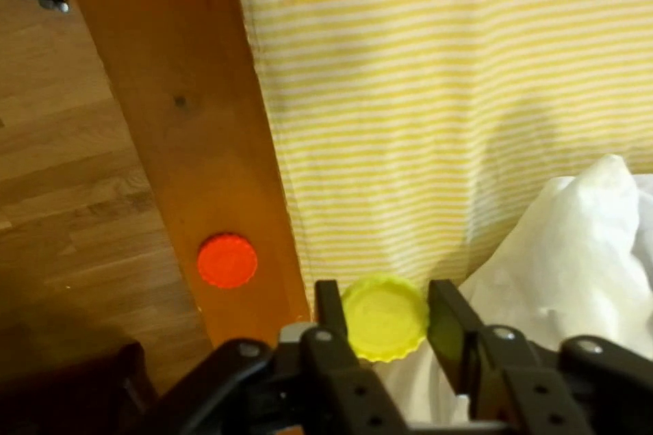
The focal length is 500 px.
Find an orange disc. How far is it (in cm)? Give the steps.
Position in the image: (228, 257)
Opposite edges: (197, 261), (257, 261)
Size in pixels = 257 − 197 = 60 px
Actual size ≈ 3.2 cm
Distance from the camera = focal length × actual size ÷ size in pixels = 500 × 3.2 ÷ 60 = 26.7 cm
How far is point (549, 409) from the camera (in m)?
0.091
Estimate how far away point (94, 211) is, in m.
1.209
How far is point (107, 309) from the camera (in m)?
1.371
